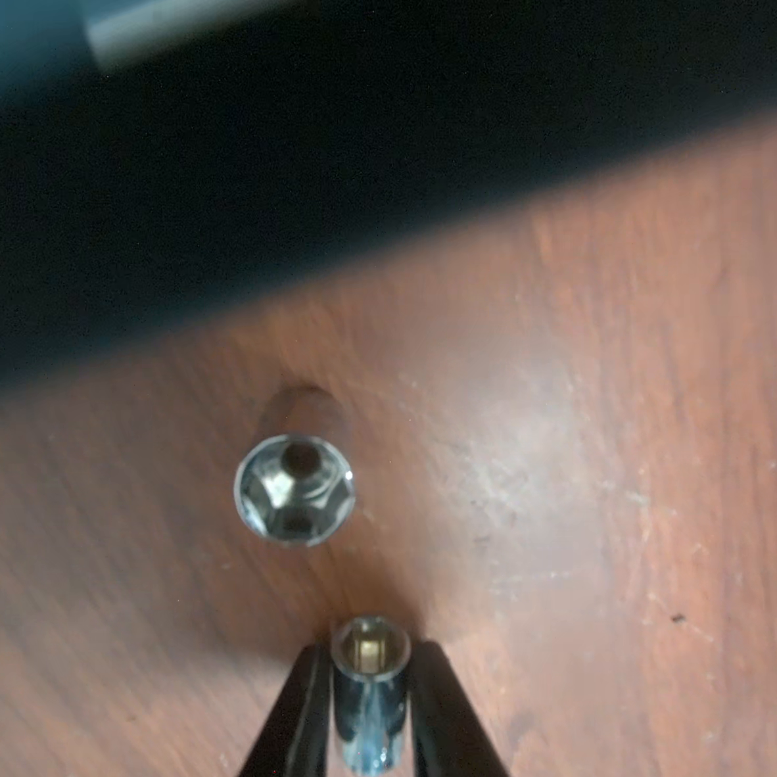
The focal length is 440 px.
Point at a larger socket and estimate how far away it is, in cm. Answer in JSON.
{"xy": [294, 490], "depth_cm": 6.8}
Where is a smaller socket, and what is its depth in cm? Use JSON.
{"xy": [371, 697], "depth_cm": 7.9}
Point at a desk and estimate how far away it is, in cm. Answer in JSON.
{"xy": [710, 342], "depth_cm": 8.4}
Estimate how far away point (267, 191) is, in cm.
7.0
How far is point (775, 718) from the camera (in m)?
0.119
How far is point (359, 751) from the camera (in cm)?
8.2
